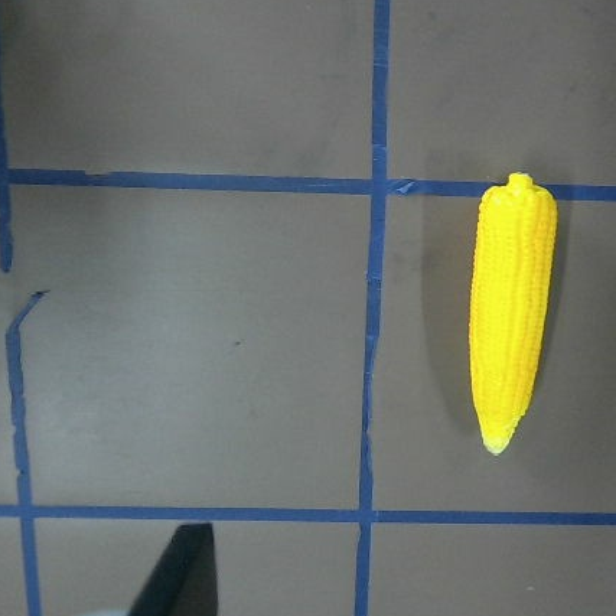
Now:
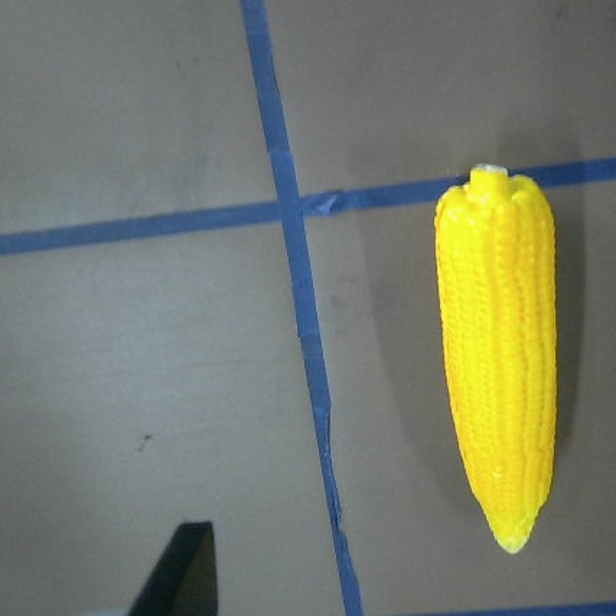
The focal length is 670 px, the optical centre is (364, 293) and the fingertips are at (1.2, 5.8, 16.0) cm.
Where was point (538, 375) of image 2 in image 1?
[536, 314]
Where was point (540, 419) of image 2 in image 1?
[533, 346]
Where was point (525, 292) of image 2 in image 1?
[537, 254]
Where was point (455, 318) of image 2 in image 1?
[488, 268]
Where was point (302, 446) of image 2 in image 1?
[352, 364]
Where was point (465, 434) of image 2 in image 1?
[479, 354]
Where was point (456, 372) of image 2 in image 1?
[482, 307]
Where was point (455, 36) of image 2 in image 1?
[506, 92]
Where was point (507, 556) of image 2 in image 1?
[489, 461]
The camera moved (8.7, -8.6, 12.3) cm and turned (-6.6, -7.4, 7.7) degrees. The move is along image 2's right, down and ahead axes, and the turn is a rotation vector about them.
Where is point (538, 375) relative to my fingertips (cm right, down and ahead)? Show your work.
Match in image 1: (536, 314)
Lens distortion: small
Without the rotation = (536, 314) rotated by (6.6, 7.4, -7.7) degrees = (629, 206)
Shift in y = 206 - 375 = -169 px
Pixels from centre = 206 - 293 = -87 px
Depth = (focal length * move down - pixels from centre * move ahead) / shift = (670 * (-8.6) - (-87) * 12.3) / (-169) = (-5762 - (-1070.1)) / (-169) = -4691.9 / (-169) = 27.8 cm
Right of the camera = (x - centre x) * depth / focal length = (538 - 364) * 27.8 / 670 = 7.2 cm
Down from the camera = (y - centre y) * depth / focal length = (375 - 293) * 27.8 / 670 = 3.4 cm
Offset = (right, down, depth) - fingertips = (7.2, 3.4, 27.8) - (1.2, 5.8, 16.0) = (6.0, -2.4, 11.8) cm
Would closing now pinch that exact spot? no
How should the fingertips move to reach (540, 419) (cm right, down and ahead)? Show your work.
Match in image 1: (533, 346)
Lens distortion: small
Without the rotation = (533, 346) rotated by (6.6, 7.4, -7.7) degrees = (629, 239)
Shift in y = 239 - 419 = -180 px
Pixels from centre = 239 - 293 = -54 px
Depth = (focal length * move down - pixels from centre * move ahead) / shift = (670 * (-8.6) - (-54) * 12.3) / (-180) = (-5762 - (-664.2)) / (-180) = -5097.8 / (-180) = 28.3 cm
Right of the camera = (x - centre x) * depth / focal length = (540 - 364) * 28.3 / 670 = 7.4 cm
Down from the camera = (y - centre y) * depth / focal length = (419 - 293) * 28.3 / 670 = 5.3 cm
Offset = (right, down, depth) - fingertips = (7.4, 5.3, 28.3) - (1.2, 5.8, 16.0) = (6.2, -0.5, 12.3) cm
Would closing now pinch that exact spot? no
